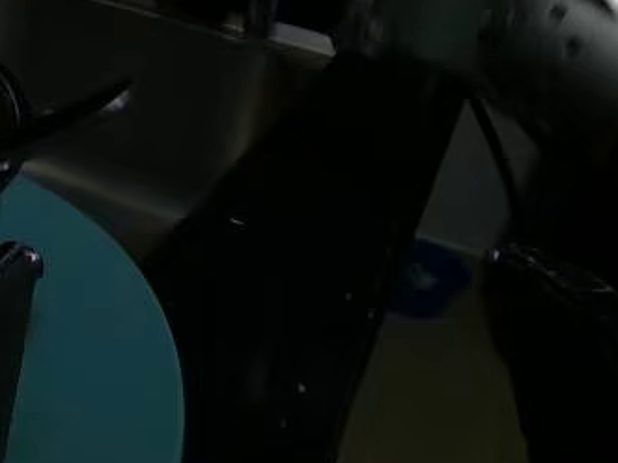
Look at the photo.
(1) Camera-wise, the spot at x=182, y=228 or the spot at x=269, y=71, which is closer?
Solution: the spot at x=182, y=228
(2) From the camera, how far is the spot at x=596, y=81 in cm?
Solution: approx. 25.3 centimetres
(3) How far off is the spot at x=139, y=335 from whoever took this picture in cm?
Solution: approx. 19.2 centimetres
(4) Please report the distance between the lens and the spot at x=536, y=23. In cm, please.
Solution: approx. 25.9 centimetres
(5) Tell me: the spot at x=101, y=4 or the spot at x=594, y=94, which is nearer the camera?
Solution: the spot at x=594, y=94
